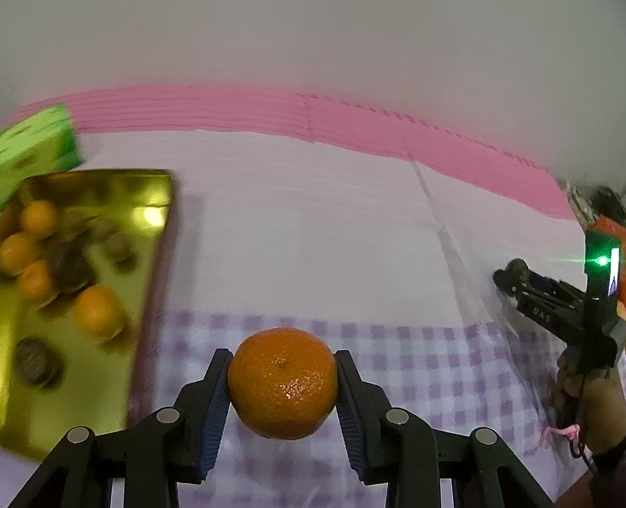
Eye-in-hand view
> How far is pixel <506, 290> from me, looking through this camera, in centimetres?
30.8 cm
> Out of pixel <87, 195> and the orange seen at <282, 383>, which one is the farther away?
pixel <87, 195>
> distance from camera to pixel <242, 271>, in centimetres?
24.8 cm
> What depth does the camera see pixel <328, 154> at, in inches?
14.7 in
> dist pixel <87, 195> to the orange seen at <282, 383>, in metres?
0.269 m
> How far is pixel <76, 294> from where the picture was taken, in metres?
0.195 m
